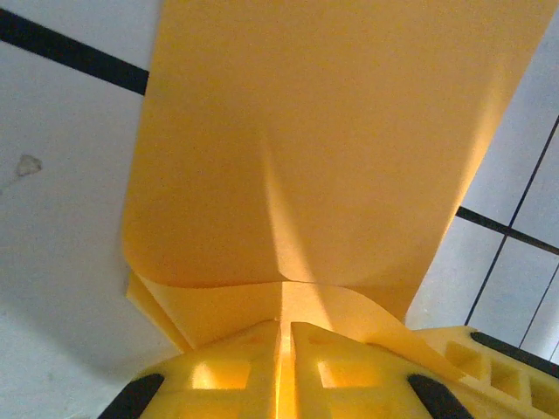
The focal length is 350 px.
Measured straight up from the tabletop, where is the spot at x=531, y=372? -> Its height is 3.9 cm.
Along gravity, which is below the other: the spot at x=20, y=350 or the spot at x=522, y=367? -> It's the spot at x=20, y=350.
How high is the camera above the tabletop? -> It's 6.3 cm up.
